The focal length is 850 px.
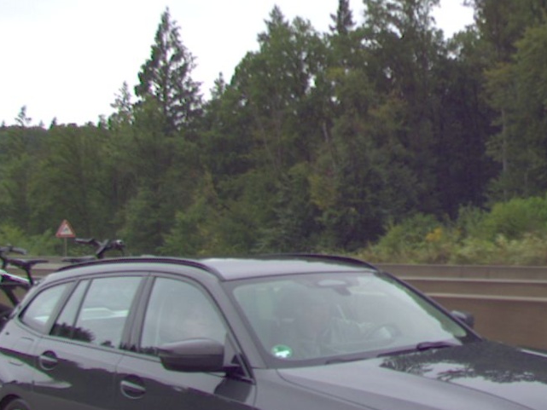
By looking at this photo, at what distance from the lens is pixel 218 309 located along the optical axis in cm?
634

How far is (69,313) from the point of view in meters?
6.71

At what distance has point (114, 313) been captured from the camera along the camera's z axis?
686 centimetres

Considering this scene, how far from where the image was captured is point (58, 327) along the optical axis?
7.01 m

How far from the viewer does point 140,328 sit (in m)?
6.93

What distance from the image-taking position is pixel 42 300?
7143 millimetres

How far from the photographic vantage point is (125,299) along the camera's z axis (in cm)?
700

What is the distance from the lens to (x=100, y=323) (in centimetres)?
672

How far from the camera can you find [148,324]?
272 inches
